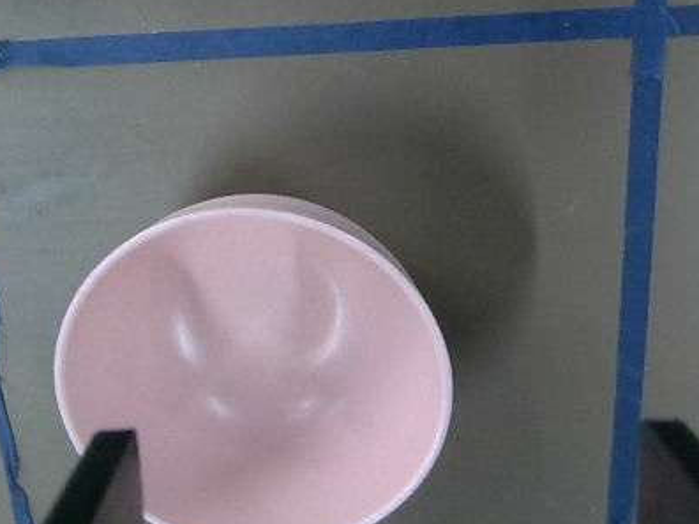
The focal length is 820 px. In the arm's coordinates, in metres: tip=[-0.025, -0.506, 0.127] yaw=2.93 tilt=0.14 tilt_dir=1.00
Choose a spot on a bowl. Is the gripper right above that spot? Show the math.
Bowl: pixel (267, 348)
Where the gripper would land: (377, 227)
Gap right in the picture ~ -0.040 m
Gap up in the picture ~ -0.045 m
Picture right, in the arm's axes = (cos(yaw), sin(yaw)) = (cos(2.93), sin(2.93)) = (-0.978, 0.210)
Picture up, in the arm's axes = (-sin(yaw), cos(yaw)) = (-0.210, -0.978)
Move = gap right * picture right + gap up * picture up = -0.040 * (-0.978, 0.210) + (-0.045) * (-0.210, -0.978) = (0.049, 0.036) m
Target = tip + move = (-0.025, -0.506) + (0.049, 0.036) = (0.024, -0.470) m
Distance to move = sqrt(0.049**2 + 0.036**2) = 0.061 m
Lined up (within 0.02 m)? 0.061 >= 0.02, so no
